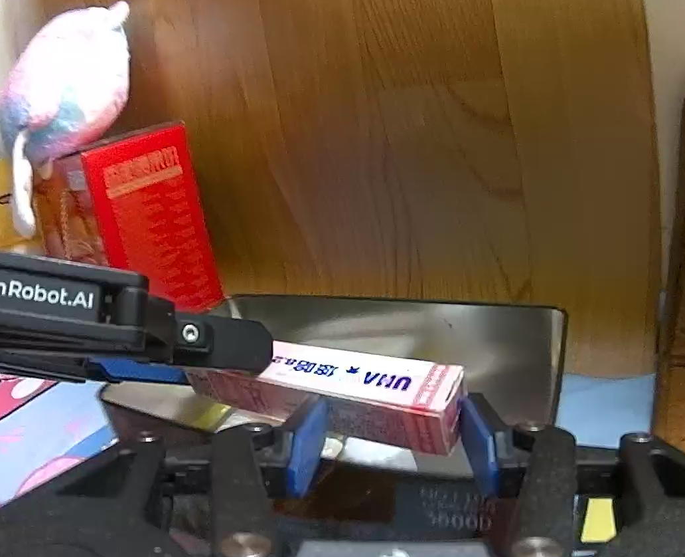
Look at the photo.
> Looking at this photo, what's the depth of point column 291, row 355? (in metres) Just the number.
0.157
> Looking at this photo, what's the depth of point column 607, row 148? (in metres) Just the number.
0.263
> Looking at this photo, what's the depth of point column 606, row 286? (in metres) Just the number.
0.306
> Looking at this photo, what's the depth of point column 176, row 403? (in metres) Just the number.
0.204
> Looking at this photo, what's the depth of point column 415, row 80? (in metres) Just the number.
0.306
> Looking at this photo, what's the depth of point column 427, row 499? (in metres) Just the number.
0.145
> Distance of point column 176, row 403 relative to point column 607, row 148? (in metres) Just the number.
0.275
